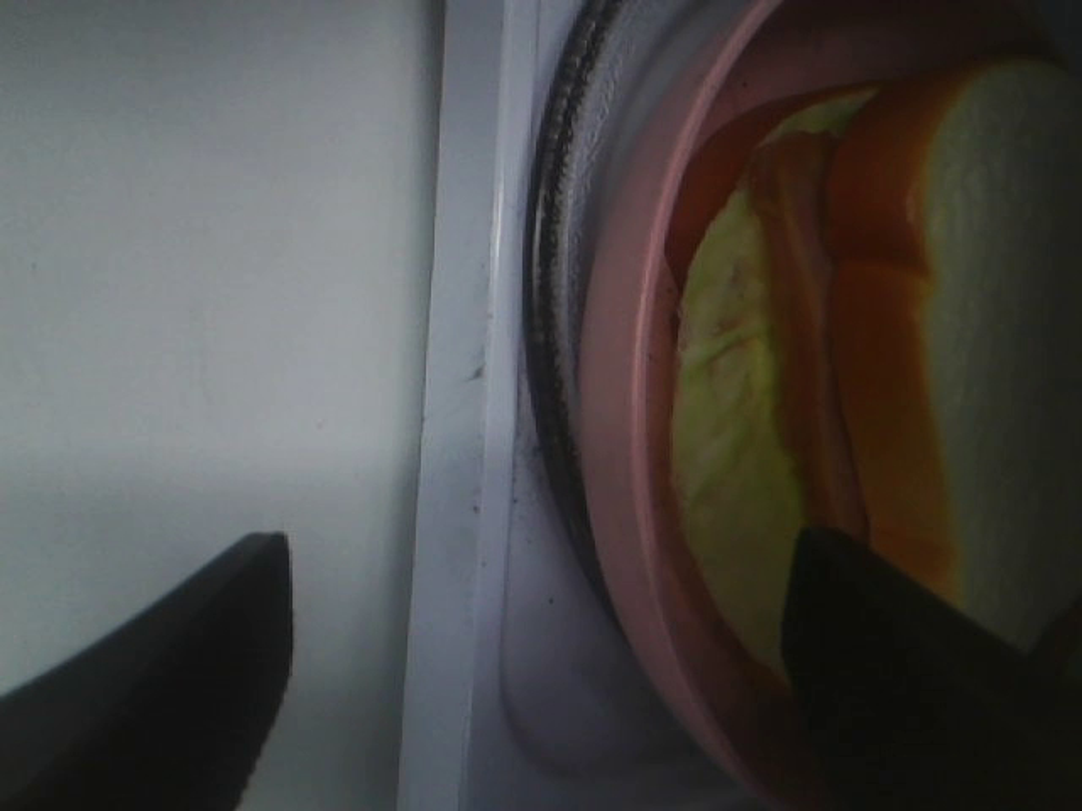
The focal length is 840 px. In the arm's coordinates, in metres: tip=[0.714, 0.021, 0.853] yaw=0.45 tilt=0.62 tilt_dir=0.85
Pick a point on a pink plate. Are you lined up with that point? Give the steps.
Pink plate: at (617, 424)
Spot straight below the gripper: (299, 454)
Gap right in the picture ~ 0.030 m
Gap up in the picture ~ 0.018 m
Picture right, in the arm's axes = (cos(yaw), sin(yaw)) = (cos(0.45), sin(0.45)) = (0.900, 0.435)
Picture up, in the arm's axes = (-sin(yaw), cos(yaw)) = (-0.435, 0.900)
Move = gap right * picture right + gap up * picture up = 0.030 * (0.900, 0.435) + 0.018 * (-0.435, 0.900) = (0.019, 0.029) m
New position = tip + move = (0.714, 0.021) + (0.019, 0.029) = (0.733, 0.050) m
Length of the move = sqrt(0.019**2 + 0.029**2) = 0.035 m
Lined up (within 0.02 m)? 0.035 >= 0.02, so no
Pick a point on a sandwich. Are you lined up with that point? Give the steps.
Sandwich: at (846, 389)
Spot straight below the gripper: (299, 454)
Gap right in the picture ~ 0.091 m
Gap up in the picture ~ 0.020 m
Picture right, in the arm's axes = (cos(yaw), sin(yaw)) = (cos(0.45), sin(0.45)) = (0.900, 0.435)
Picture up, in the arm's axes = (-sin(yaw), cos(yaw)) = (-0.435, 0.900)
Move = gap right * picture right + gap up * picture up = 0.091 * (0.900, 0.435) + 0.020 * (-0.435, 0.900) = (0.073, 0.058) m
New position = tip + move = (0.714, 0.021) + (0.073, 0.058) = (0.787, 0.079) m
Length of the move = sqrt(0.073**2 + 0.058**2) = 0.093 m
Lined up (within 0.02 m)? 0.093 >= 0.02, so no
